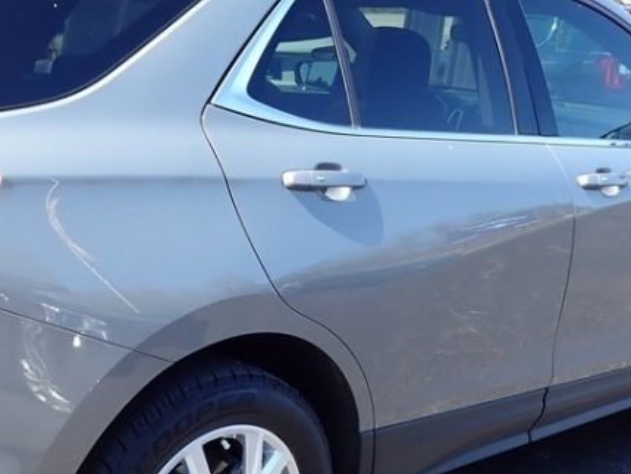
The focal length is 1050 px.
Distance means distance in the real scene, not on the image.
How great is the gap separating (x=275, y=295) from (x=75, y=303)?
527 millimetres

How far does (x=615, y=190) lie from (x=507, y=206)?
59 cm

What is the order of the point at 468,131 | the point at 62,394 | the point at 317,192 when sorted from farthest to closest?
the point at 468,131 → the point at 317,192 → the point at 62,394

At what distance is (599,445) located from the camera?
435 centimetres

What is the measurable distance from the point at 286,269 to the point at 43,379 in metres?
0.66

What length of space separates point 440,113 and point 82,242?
1.30m

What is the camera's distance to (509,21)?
132 inches

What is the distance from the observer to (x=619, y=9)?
383cm

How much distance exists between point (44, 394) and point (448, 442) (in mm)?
1429

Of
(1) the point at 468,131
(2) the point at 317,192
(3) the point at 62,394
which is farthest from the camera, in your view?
(1) the point at 468,131

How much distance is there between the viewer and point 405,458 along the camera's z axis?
3018 mm

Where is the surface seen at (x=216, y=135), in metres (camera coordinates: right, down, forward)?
(-0.23, -0.23, 2.43)

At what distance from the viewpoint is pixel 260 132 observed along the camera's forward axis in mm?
2515

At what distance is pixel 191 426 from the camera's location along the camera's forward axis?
2362 millimetres

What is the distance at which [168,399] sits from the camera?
234 centimetres

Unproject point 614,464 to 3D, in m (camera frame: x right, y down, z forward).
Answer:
(1.15, 0.88, 4.16)

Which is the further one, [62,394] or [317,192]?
[317,192]

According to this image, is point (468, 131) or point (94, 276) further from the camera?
point (468, 131)

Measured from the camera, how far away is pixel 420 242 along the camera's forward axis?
281 cm

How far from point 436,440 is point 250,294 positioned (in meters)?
0.97

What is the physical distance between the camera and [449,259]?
114 inches

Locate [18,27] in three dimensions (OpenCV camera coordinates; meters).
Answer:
(-0.63, -0.45, 2.20)

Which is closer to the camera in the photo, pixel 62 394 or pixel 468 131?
pixel 62 394
